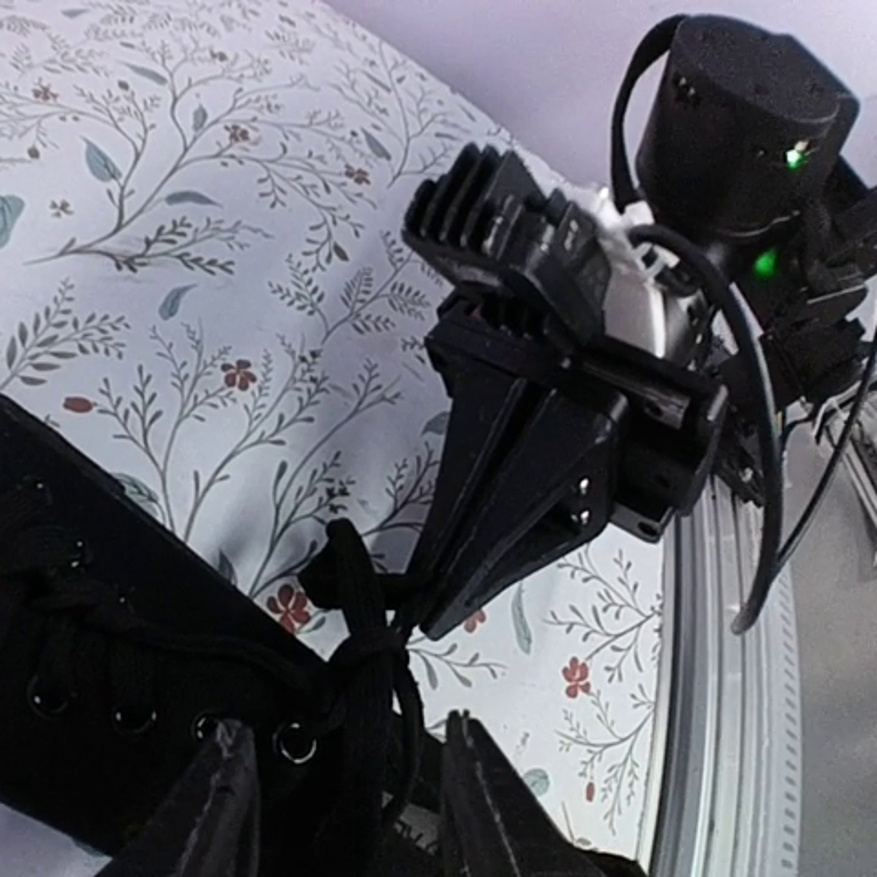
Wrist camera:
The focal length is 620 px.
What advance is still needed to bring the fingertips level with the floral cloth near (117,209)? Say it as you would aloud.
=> one hundred ninety-two millimetres
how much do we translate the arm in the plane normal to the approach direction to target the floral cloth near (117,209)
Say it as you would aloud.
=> ninety-eight millimetres left, sixty-eight millimetres up
